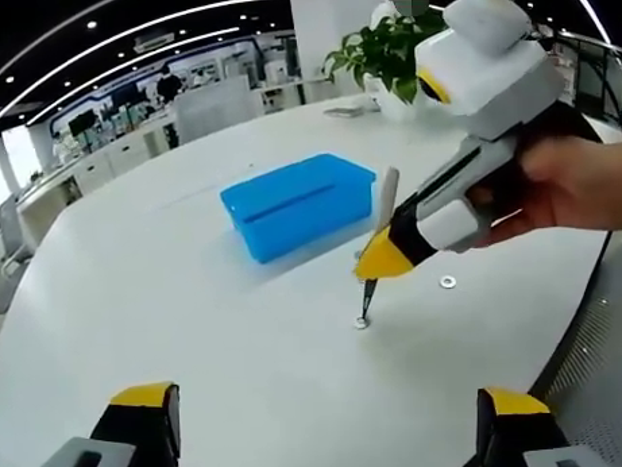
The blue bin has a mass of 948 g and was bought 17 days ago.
Q1. Please report the distance between the lens and the point at <221, 57>. Use inches.
A1. Estimated at 167in.

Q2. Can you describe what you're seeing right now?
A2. A hand is holding a white, black and yellow gripper tool with its thin tip over a small metal ring on a white table, with a blue bin and a leafy plant nearby in an office-like room.

Q3. How far does the point at <370, 286> lie from the point of view of this shot, in inches?
A3. Approximately 8in.

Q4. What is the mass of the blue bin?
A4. The blue bin has a mass of 948 g.

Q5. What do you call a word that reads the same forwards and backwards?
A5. It's called a palindrome.

